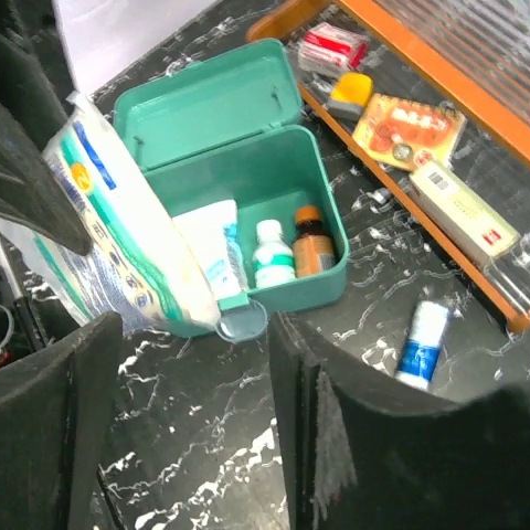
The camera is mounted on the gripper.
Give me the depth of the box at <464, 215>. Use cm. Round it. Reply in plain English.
In this image, the depth of the box at <464, 215> is roughly 41 centimeters.
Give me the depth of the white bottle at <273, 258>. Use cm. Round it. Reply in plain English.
In this image, the depth of the white bottle at <273, 258> is roughly 47 centimeters.
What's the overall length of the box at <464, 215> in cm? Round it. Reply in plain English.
In real life, the box at <464, 215> is about 11 centimeters long.
